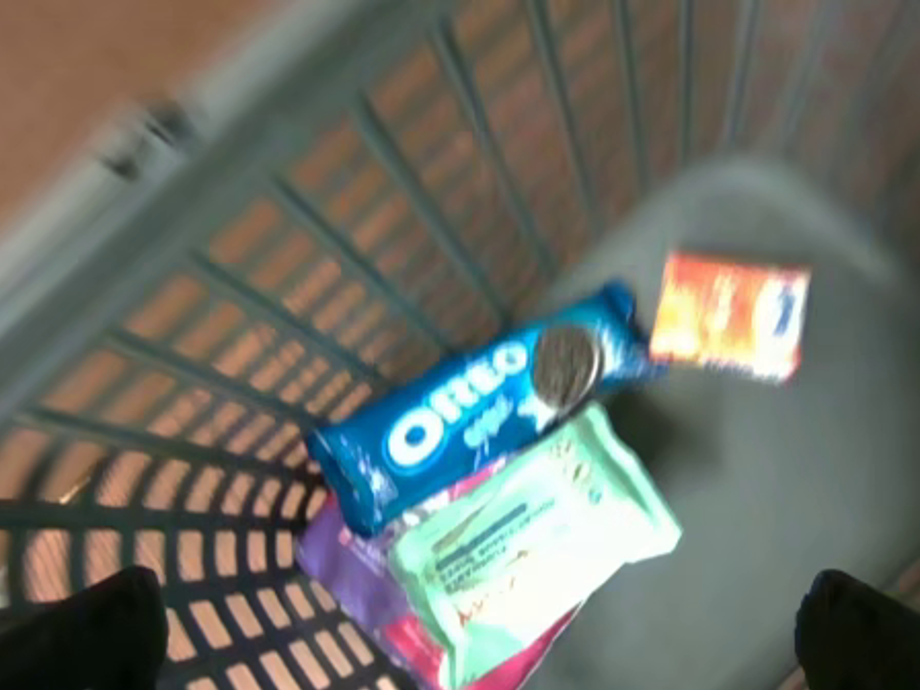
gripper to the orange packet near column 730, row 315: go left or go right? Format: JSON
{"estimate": "right"}

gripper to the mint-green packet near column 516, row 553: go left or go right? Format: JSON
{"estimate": "right"}

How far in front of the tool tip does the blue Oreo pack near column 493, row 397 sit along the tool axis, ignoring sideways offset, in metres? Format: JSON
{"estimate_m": 0.233}

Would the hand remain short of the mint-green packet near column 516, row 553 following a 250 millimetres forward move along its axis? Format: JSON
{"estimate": false}

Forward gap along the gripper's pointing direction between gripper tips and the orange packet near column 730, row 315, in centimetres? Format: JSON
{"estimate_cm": 26.1}

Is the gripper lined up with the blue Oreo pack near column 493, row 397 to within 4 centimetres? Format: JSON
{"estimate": false}

